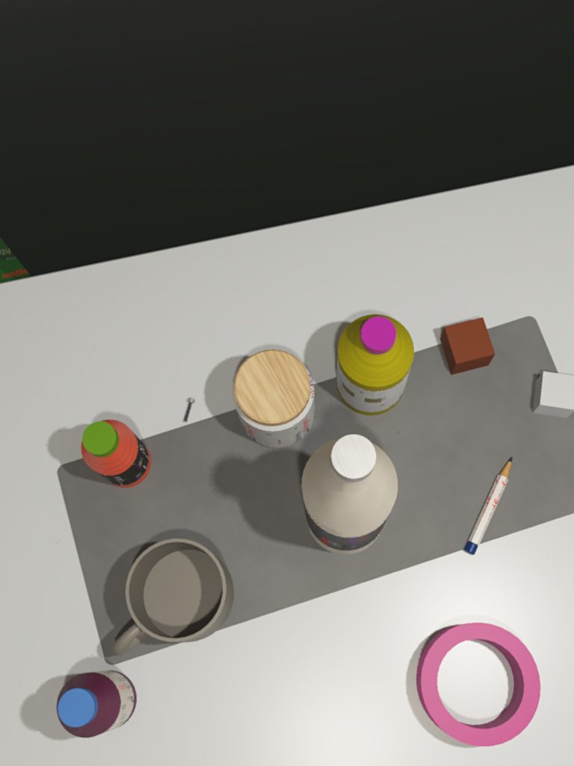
is the camera less than 400mm away from the bottle @ x=348, y=494
=> No
How distant is the pencil @ x=488, y=510 from the bottle @ x=348, y=494? A rough figure will do.
=> 268mm
Of the spot at x=56, y=280 and the spot at x=303, y=366, which lies nearer to the camera?
=> The spot at x=303, y=366
Which is further into the scene, the spot at x=173, y=611 or the spot at x=406, y=69?
=> The spot at x=406, y=69
Could you work out the distance between the spot at x=56, y=280 and the spot at x=173, y=611? A rough figure will do.
=> 368mm
